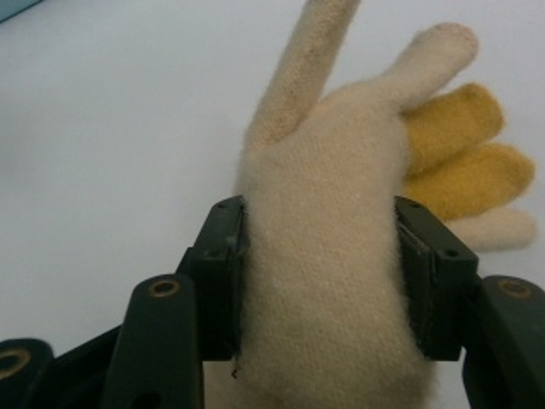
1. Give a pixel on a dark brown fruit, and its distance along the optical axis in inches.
I can't answer that: there isn't a dark brown fruit in the photo.
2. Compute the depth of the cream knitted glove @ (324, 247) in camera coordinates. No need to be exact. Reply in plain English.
Approximately 3in.
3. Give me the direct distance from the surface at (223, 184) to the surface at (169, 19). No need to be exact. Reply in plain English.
6in or so.
